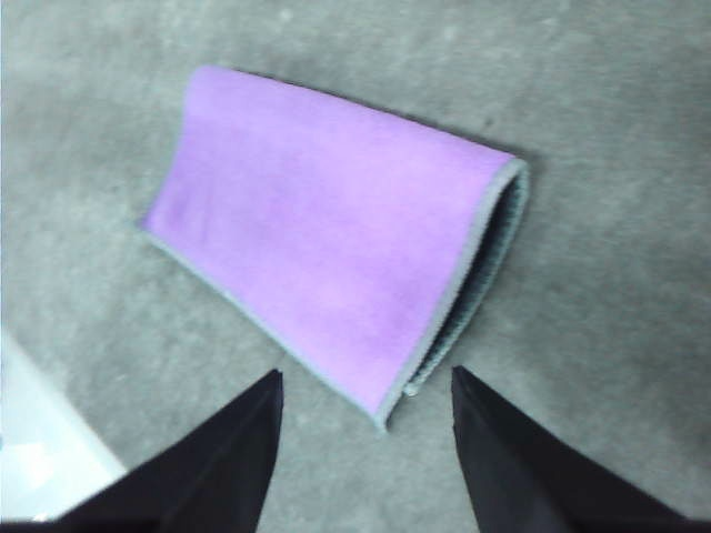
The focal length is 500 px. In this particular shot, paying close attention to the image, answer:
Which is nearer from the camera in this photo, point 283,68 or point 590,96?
point 590,96

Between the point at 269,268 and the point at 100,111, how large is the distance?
0.880 ft

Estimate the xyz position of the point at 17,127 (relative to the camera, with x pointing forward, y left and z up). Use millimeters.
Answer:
(529, 366, 145)

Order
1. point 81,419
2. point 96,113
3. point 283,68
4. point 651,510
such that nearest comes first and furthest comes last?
point 651,510 → point 283,68 → point 81,419 → point 96,113

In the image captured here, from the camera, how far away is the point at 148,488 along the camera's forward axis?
74mm

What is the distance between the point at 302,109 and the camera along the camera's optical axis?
0.270m

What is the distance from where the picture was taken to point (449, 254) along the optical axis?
0.685ft

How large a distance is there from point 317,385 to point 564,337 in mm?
122

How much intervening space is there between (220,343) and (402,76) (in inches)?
7.14

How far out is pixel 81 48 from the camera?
481 mm

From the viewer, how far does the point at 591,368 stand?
0.184 meters

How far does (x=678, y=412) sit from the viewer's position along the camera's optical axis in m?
0.167

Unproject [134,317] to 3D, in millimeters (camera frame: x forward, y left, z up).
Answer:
(345, 157, -36)

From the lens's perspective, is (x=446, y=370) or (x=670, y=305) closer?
(x=670, y=305)

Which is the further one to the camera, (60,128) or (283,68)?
(60,128)

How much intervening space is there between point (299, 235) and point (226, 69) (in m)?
0.128

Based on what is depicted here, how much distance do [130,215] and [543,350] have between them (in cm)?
30.9

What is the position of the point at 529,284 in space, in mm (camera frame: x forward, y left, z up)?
(204, -66, -8)

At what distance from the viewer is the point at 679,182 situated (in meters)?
0.181

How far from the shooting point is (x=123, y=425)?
32.7cm

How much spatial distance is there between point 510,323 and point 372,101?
141 millimetres

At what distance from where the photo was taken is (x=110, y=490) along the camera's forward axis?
0.074m

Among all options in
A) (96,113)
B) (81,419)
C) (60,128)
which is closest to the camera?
(81,419)
